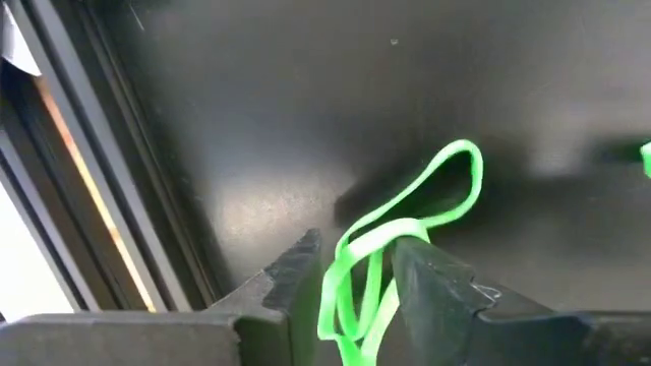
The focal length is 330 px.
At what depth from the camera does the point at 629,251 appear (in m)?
0.09

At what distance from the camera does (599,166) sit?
0.277 feet

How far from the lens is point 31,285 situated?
0.650ft

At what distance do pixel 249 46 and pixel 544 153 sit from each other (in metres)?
0.09

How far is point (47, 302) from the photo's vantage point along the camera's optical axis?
19.8 cm

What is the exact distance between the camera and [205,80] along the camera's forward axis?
11.3 cm

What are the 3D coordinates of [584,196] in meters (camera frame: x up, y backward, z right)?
(-0.003, -0.088, 0.069)

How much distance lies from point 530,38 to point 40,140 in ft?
0.64

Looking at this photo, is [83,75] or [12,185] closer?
[83,75]

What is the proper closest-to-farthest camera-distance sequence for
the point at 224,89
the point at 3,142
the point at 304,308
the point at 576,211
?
the point at 304,308
the point at 576,211
the point at 224,89
the point at 3,142

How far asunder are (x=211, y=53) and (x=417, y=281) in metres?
0.10

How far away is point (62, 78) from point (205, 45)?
0.207 feet

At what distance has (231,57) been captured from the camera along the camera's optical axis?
0.11 meters

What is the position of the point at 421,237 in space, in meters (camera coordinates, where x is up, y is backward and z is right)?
(-0.016, -0.100, 0.028)

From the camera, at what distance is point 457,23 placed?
0.276ft

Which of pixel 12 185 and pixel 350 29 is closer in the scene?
pixel 350 29

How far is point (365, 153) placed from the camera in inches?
4.09
